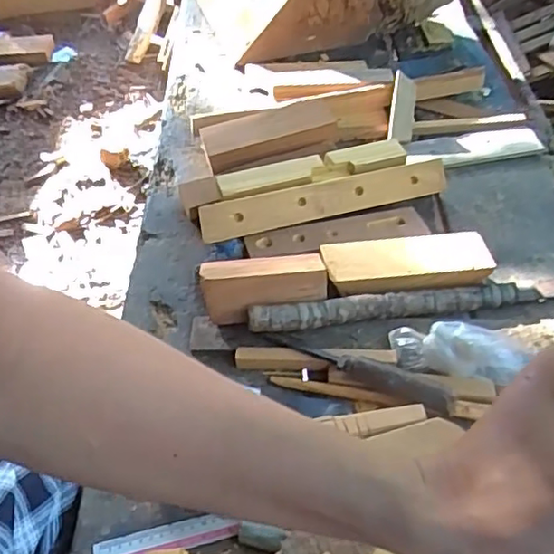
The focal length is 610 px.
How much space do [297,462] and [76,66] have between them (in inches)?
91.03

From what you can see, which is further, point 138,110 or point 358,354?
point 138,110

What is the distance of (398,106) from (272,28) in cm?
31.8

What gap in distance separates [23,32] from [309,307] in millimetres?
2085

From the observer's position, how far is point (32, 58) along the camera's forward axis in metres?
2.237

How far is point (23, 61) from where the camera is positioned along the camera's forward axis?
222.9 cm

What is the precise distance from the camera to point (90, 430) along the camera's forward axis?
0.810 feet

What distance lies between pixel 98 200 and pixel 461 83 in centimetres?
118.3

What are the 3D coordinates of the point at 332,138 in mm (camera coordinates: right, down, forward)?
(89, -222, 968)

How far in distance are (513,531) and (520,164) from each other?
861mm

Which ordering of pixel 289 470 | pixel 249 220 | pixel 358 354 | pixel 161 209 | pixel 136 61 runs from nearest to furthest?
pixel 289 470 < pixel 358 354 < pixel 249 220 < pixel 161 209 < pixel 136 61

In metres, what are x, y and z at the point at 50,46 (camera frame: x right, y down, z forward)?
(-0.842, -0.857, 2.254)

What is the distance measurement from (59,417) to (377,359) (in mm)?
523

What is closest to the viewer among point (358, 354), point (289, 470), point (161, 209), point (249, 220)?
point (289, 470)

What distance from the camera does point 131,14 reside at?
235.1 centimetres

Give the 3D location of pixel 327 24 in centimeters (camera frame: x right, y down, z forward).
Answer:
(9.6, -48.0, 114.9)

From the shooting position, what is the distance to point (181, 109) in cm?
111.6

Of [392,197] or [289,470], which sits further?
[392,197]

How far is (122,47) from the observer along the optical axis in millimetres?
2287

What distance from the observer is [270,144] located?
946 mm

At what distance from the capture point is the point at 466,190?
0.942 m

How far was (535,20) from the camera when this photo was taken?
6.670 ft
